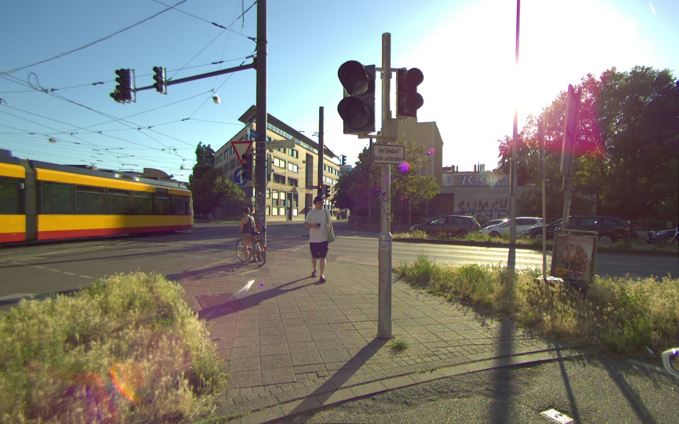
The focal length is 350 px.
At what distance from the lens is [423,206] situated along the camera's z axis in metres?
43.7

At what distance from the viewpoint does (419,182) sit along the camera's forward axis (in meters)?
35.4

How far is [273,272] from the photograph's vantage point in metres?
8.21

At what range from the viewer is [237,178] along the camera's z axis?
1102cm

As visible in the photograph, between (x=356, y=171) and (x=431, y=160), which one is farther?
(x=431, y=160)

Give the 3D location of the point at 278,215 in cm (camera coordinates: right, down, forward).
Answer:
(-1454, 23, 7941)

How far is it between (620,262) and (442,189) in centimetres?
3313

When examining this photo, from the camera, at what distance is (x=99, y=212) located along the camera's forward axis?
16.7 metres

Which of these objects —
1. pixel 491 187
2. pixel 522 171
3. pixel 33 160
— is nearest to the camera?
pixel 33 160

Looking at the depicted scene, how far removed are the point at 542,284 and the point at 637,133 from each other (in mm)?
41297

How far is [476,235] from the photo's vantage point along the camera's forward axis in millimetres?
16934

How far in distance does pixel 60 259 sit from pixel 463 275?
10.5 meters

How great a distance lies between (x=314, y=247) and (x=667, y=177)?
109ft

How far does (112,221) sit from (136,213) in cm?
175

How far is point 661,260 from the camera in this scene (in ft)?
36.2

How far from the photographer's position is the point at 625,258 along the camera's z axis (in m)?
11.2

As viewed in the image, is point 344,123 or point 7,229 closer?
point 344,123

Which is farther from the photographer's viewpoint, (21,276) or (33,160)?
(33,160)

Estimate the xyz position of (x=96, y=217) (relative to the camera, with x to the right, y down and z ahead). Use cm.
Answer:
(-1165, 14, 1652)

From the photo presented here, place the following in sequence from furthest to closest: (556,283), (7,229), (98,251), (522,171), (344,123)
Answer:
(522,171) > (7,229) > (98,251) > (556,283) > (344,123)

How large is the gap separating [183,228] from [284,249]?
16.6 m

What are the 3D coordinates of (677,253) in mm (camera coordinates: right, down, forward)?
(12154, 1344, 12632)

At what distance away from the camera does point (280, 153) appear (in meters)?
79.9
